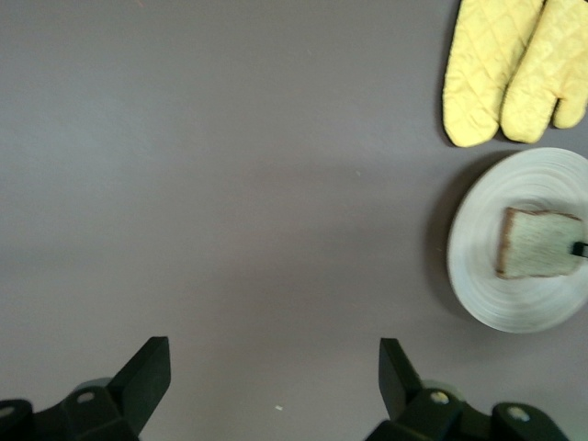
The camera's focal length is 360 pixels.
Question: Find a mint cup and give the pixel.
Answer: This image doesn't seem to have a mint cup in it.

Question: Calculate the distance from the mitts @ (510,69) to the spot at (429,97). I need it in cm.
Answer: The distance is about 12.8 centimetres.

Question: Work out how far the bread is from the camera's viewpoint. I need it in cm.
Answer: 55.9 centimetres.

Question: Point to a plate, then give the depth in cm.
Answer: (486,276), 57.5 centimetres

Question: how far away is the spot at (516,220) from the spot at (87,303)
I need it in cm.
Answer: Best guess: 63.6 centimetres.

